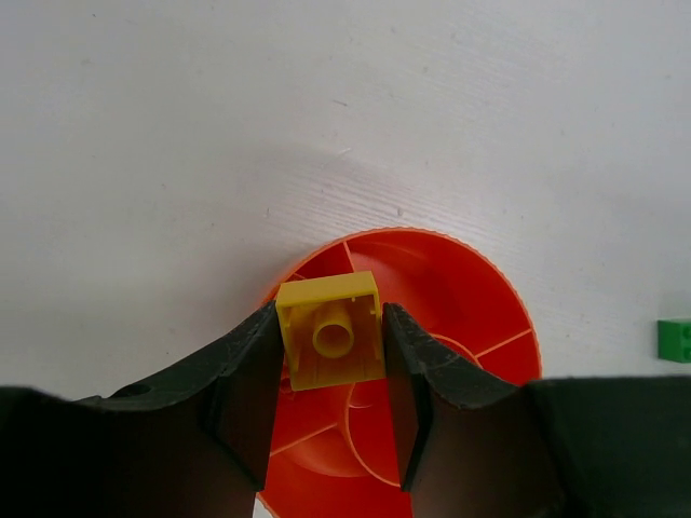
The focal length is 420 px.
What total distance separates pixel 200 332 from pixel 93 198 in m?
0.100

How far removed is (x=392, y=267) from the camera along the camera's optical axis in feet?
0.837

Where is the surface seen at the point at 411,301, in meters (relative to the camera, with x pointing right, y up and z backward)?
(0.039, -0.022, -0.259)

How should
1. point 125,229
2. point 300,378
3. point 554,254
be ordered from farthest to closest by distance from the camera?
point 554,254 → point 125,229 → point 300,378

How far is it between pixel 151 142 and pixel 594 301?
333 mm

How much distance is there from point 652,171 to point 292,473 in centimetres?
35.1

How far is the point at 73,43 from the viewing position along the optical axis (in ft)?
0.786

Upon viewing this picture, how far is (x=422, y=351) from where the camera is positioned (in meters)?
0.096

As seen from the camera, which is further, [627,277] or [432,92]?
[627,277]

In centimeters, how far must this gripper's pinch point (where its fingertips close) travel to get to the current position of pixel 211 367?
6.6

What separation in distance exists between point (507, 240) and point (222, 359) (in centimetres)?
26.1

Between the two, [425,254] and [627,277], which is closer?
[425,254]

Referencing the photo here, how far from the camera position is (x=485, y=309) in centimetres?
22.1

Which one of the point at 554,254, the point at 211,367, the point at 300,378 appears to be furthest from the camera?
the point at 554,254

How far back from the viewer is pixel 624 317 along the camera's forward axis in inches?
13.05

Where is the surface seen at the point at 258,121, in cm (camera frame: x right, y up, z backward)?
(-5.6, 9.0, -26.4)

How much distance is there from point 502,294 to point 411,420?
5.71 inches

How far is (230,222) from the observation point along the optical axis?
0.261 metres

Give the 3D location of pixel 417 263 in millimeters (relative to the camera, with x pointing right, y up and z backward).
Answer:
(40, 1, -245)

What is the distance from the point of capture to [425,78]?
29.0 cm

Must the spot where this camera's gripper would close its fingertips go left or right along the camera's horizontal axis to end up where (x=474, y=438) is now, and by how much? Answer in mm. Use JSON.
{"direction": "right", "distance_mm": 20}

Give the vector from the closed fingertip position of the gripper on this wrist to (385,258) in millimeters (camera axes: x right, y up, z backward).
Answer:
(28, 20, -102)

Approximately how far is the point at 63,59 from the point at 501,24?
288 mm

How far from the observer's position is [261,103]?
0.868 feet

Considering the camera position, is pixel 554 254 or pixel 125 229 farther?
pixel 554 254

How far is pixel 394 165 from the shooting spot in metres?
0.286

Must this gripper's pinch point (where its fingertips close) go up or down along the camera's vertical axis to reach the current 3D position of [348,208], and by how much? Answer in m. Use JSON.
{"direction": "up", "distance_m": 0.053}
